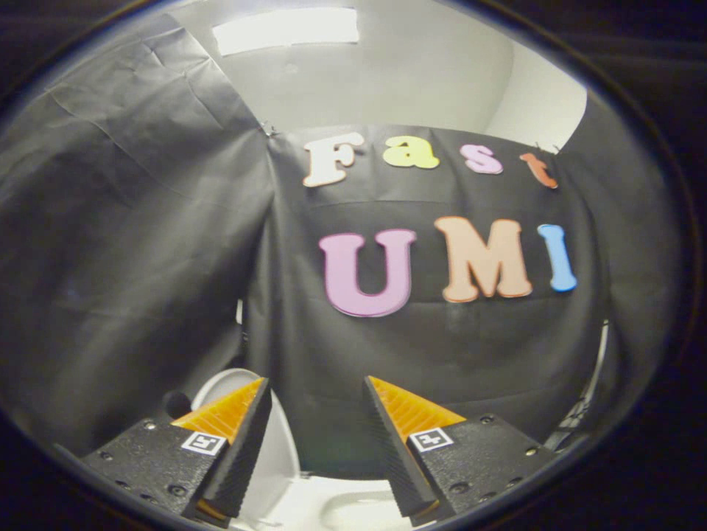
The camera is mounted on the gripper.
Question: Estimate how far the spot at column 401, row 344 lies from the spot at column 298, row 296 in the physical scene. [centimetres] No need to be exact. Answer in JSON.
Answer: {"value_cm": 36}

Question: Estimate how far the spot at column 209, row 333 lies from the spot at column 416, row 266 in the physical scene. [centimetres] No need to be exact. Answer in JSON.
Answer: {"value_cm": 64}

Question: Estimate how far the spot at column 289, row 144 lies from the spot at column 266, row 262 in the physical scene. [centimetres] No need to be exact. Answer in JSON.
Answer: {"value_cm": 87}

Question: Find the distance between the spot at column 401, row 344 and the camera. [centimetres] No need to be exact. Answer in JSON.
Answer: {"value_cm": 61}

